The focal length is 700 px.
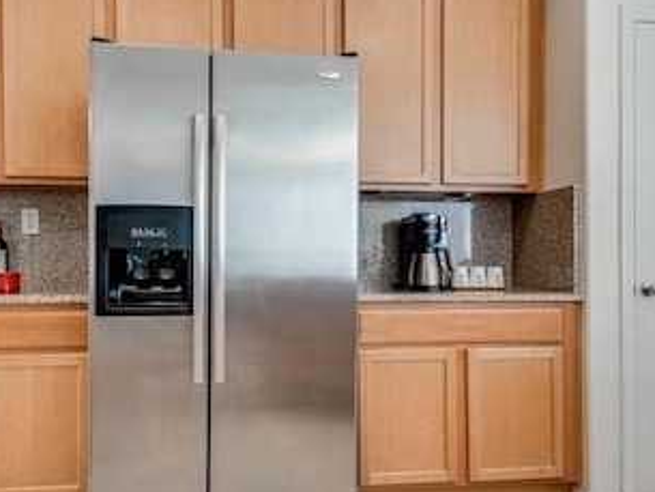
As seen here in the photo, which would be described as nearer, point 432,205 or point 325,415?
point 325,415

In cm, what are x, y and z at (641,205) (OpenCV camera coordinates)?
(130, -17, 290)

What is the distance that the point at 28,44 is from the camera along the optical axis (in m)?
2.87

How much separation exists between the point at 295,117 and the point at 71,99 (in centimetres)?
107

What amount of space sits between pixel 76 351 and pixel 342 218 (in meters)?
1.14

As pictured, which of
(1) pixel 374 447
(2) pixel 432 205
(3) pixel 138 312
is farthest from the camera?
(2) pixel 432 205

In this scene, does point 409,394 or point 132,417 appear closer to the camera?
point 132,417

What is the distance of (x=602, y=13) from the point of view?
287cm

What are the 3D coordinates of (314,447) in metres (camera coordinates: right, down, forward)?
(-0.05, 0.71, 2.47)

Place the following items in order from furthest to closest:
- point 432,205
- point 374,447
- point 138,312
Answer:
1. point 432,205
2. point 374,447
3. point 138,312

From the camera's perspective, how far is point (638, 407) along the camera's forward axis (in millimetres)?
2890

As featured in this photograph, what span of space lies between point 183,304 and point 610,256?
1738mm

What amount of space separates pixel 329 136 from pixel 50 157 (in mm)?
1253

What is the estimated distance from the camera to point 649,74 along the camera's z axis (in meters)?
2.91

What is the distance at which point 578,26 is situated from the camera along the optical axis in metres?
2.91

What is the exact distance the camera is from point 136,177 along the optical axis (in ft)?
7.75

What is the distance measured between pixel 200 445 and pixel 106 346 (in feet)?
1.54

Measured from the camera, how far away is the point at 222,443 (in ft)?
7.91

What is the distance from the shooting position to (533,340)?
292 centimetres

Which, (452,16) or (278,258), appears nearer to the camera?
(278,258)

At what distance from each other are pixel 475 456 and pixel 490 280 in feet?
2.70

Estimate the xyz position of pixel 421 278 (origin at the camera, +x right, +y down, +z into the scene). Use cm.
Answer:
(43, 15, 320)

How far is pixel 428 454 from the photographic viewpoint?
112 inches
